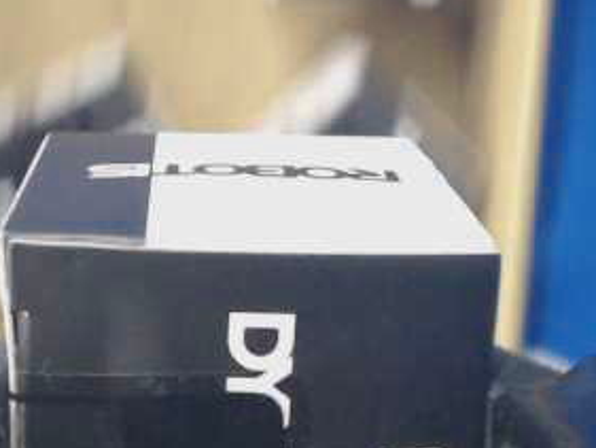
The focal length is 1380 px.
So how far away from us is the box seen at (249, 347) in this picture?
115 mm.
